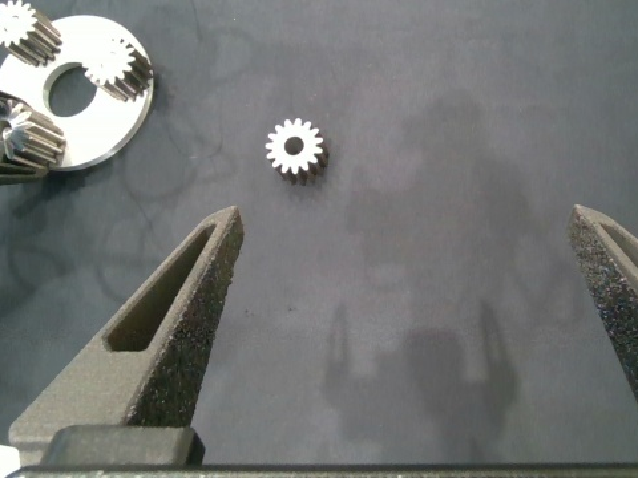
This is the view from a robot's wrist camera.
<question>Check whether the width of the smaller gear at (298,154) is under 3.2 cm. (yes/no)</question>
<answer>No</answer>
<question>Depth to the smaller gear at (298,154), please. [cm] Number only.</question>
<answer>30.9</answer>
<question>At what distance from the camera does the small blunt-toothed gear at (117,67) appear? [cm] Number only.</question>
<answer>32.4</answer>
